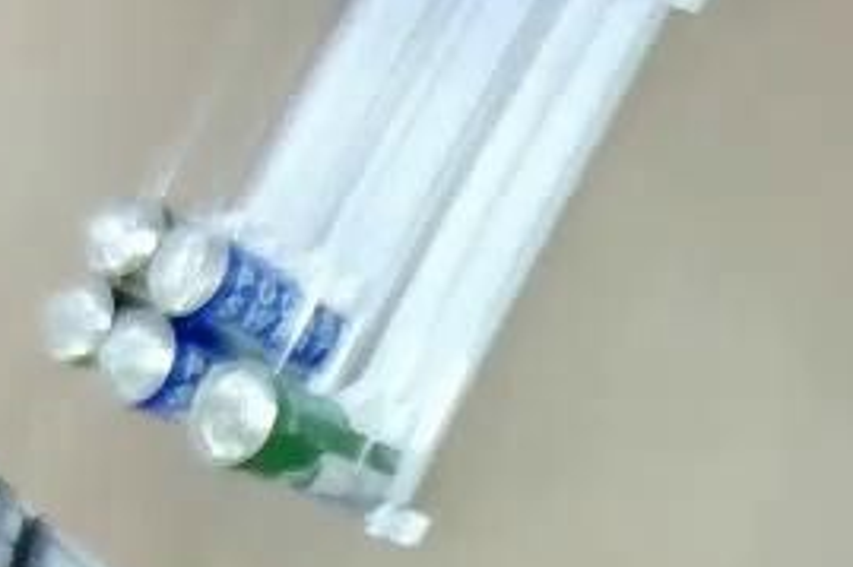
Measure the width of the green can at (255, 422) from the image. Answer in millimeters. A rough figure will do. approx. 46 mm
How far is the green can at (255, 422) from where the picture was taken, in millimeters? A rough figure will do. approx. 537 mm
